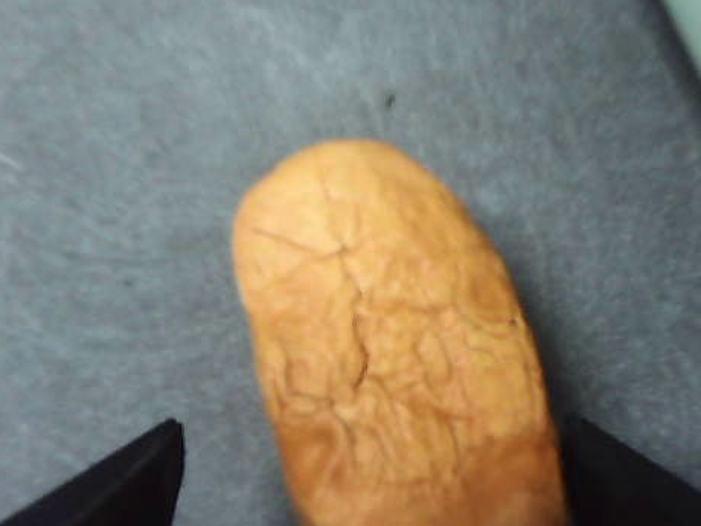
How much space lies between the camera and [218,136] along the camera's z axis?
183mm

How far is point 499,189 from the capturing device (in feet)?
0.573

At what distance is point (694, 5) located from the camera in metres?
0.148

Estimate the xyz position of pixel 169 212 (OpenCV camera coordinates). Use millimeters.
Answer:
(-46, -13, 177)

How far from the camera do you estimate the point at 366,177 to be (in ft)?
0.422

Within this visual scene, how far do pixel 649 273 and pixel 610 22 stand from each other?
2.87 inches

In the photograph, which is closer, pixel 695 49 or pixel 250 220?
pixel 250 220

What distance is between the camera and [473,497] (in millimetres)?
109

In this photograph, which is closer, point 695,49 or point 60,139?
point 695,49

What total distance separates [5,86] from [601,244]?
163 millimetres

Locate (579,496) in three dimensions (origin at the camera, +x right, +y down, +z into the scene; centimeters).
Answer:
(3.7, 3.8, 11.1)

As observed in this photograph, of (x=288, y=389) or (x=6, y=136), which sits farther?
(x=6, y=136)

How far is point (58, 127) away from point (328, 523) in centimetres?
13.1

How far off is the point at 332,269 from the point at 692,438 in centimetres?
9.4

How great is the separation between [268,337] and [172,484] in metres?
0.029

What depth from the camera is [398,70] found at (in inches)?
7.37

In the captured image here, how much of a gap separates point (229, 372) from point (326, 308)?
5.3cm

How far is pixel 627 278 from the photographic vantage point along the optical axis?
0.166 meters

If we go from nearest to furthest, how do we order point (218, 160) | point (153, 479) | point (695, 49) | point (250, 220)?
point (153, 479)
point (250, 220)
point (695, 49)
point (218, 160)

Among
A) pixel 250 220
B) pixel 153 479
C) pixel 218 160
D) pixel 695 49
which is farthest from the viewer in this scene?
pixel 218 160

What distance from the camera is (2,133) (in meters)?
0.186

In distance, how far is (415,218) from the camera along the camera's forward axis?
12.5cm

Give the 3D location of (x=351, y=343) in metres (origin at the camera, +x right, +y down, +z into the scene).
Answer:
(0.000, 0.014, 0.117)
